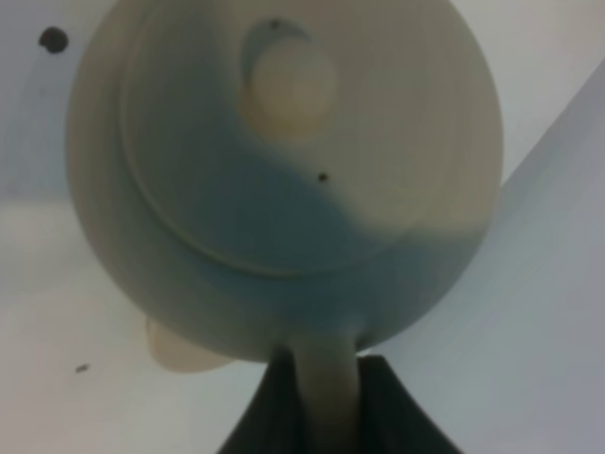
1. Pixel (570, 30) farther than pixel (60, 200) by? Measure in centimeters.
about 12 cm
2. What depth does the camera see pixel (88, 332) at? Measure in centimeters.
about 31 cm
3. Compute the depth of pixel (94, 318) in camera coordinates. Measure in centimeters.
about 30 cm
4. Is pixel (540, 125) set back farther from the camera than pixel (44, 442)? Answer yes or no.
yes
5. If I'm looking through this camera, how far away is pixel (286, 422)? Measure in centimeters.
about 9 cm
6. How far from pixel (570, 30) is pixel (94, 318)? Measure in centimeters.
about 30 cm
7. How far apart are pixel (60, 200) and pixel (44, 442) in real space, point to point? Measure in centimeters.
about 18 cm
